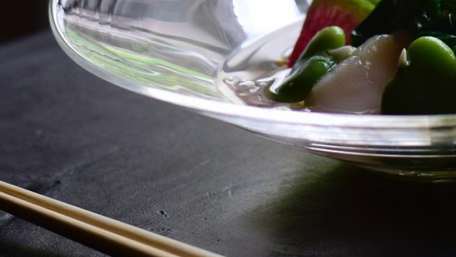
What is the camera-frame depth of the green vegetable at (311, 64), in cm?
69.8
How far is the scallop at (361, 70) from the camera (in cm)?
67.4
